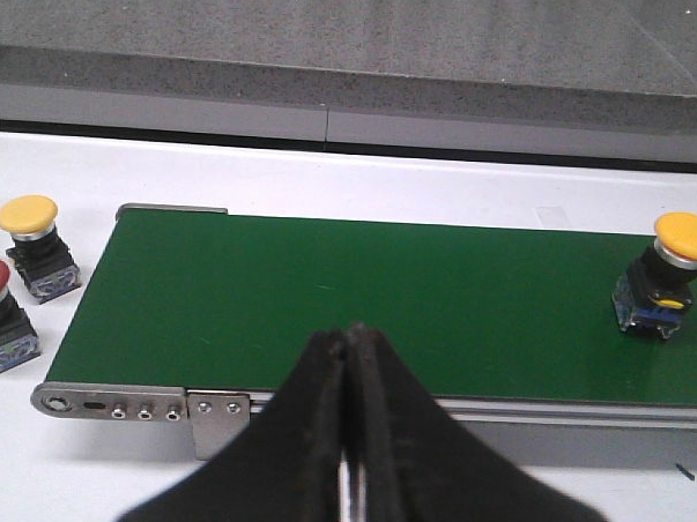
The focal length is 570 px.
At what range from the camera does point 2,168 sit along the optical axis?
1.774 feet

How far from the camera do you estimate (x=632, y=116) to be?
0.575 m

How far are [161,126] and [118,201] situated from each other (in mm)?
115

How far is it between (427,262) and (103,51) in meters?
0.374

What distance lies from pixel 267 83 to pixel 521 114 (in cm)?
25.9

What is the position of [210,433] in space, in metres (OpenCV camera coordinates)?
(-0.079, 0.099, 0.330)

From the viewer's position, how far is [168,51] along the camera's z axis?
53.9 centimetres

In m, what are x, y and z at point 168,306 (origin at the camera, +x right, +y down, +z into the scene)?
(-0.110, 0.028, 0.348)

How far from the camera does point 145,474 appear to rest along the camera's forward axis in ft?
1.129

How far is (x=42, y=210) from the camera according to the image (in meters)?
0.392

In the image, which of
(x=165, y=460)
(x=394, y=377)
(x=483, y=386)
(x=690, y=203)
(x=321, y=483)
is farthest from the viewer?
(x=690, y=203)

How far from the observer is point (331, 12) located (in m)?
0.649

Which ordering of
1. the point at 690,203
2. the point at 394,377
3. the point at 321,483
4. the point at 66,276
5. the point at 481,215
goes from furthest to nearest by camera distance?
the point at 690,203
the point at 481,215
the point at 66,276
the point at 394,377
the point at 321,483

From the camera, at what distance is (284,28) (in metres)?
0.604

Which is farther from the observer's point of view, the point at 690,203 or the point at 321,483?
the point at 690,203

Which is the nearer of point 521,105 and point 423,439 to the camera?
point 423,439

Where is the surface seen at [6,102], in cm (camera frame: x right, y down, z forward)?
(-34.9, -16.2, 57.2)

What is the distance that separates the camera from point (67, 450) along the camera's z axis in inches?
13.75

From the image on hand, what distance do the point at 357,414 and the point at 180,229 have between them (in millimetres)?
330

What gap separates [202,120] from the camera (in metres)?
0.587

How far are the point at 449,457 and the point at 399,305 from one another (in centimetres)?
29.6

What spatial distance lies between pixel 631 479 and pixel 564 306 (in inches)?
4.50

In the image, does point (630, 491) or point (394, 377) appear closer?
point (394, 377)
